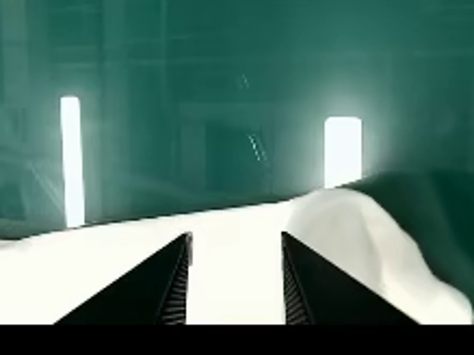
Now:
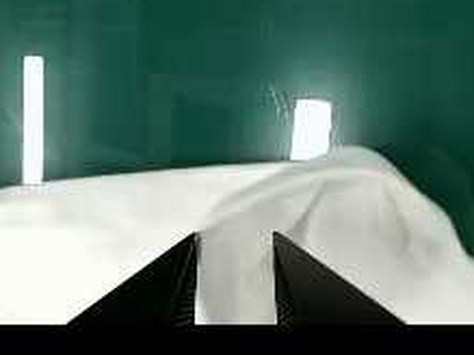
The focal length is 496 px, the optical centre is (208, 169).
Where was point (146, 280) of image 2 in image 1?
on the gripper
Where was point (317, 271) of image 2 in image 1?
on the gripper
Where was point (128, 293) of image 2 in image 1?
on the gripper
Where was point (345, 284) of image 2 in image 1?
on the gripper
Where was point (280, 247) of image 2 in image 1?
on the gripper
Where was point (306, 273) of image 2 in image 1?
on the gripper
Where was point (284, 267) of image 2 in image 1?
on the gripper
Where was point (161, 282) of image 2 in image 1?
on the gripper
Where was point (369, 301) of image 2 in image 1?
on the gripper
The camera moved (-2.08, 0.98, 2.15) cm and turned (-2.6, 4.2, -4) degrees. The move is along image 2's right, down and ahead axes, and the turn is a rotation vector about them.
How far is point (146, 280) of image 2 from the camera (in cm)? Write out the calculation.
Same point in image 1: it moves with the camera, so can't triangulate
Estimated depth ≈ 12.7 cm
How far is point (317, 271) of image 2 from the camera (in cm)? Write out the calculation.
Same point in image 1: it moves with the camera, so can't triangulate
Estimated depth ≈ 13.1 cm
